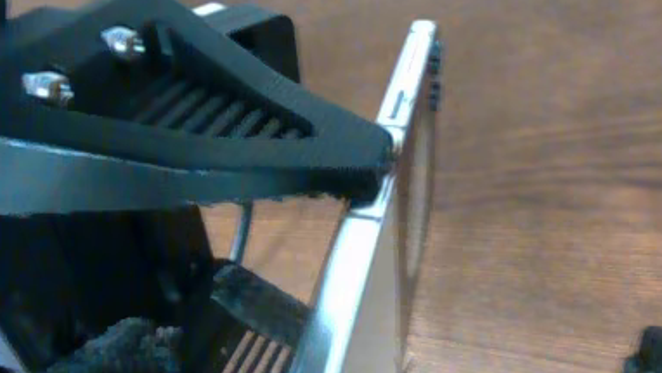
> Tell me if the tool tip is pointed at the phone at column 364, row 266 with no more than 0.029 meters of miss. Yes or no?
yes
